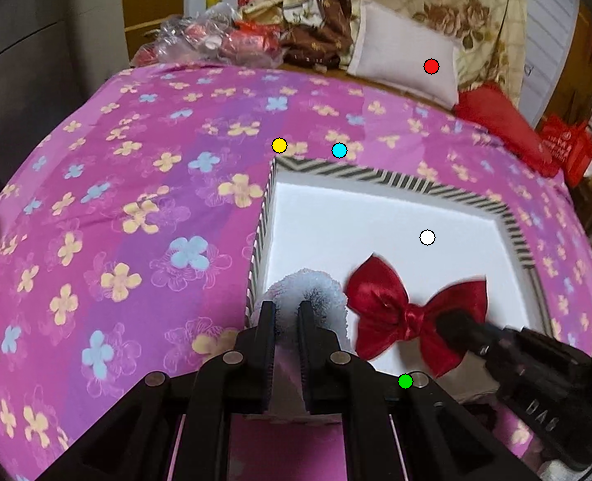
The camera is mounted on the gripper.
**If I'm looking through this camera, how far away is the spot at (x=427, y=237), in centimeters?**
Depth: 25.1 centimeters.

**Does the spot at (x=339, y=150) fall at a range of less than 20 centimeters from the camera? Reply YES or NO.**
NO

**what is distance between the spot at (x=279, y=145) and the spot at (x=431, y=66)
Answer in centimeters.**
71.5 centimeters or so.

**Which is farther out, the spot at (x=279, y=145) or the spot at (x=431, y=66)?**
I'd go with the spot at (x=431, y=66).

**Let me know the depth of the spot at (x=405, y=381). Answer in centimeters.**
Roughly 6.4 centimeters.

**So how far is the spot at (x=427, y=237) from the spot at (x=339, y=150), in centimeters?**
Best guess: 15.7 centimeters.

